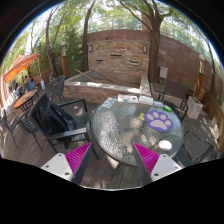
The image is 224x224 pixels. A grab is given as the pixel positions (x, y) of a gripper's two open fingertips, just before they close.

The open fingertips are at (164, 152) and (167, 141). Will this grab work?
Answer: Yes

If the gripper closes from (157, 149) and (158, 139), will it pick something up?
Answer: No

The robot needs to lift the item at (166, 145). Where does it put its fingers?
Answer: [[160, 150], [162, 140]]

